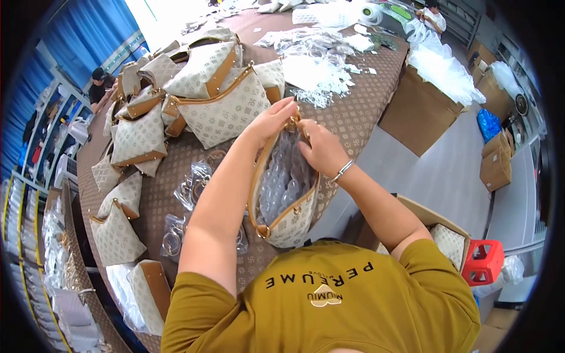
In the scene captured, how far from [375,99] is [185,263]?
0.829 metres

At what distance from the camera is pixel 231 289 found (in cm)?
21.1

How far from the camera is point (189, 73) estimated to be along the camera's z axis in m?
0.527

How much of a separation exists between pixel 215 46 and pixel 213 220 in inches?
28.18

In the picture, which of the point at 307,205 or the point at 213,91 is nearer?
the point at 307,205

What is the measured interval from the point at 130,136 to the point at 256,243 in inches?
25.19

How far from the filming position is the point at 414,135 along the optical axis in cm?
111.0

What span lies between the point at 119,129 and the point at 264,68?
69.8 cm

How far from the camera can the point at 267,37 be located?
3.008 ft

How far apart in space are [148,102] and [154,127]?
147 millimetres

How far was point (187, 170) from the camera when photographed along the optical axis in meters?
0.678

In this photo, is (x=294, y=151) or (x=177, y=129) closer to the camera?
(x=294, y=151)

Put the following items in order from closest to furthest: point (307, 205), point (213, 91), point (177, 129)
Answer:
point (307, 205)
point (213, 91)
point (177, 129)

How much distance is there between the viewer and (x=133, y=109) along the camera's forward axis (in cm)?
55.4

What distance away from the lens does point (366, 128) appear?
59.2cm

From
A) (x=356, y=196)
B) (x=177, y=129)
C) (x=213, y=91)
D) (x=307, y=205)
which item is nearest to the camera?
(x=356, y=196)

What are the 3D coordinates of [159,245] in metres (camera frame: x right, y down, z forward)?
(-0.454, 0.253, 0.567)

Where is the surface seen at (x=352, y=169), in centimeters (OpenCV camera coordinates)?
(13.7, -1.8, 30.4)

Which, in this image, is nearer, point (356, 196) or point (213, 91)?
point (356, 196)

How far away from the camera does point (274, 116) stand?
338mm

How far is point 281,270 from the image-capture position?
0.802ft

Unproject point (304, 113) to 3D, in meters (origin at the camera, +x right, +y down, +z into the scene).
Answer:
(0.110, -0.257, 0.661)

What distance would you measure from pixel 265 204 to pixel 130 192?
62.4cm
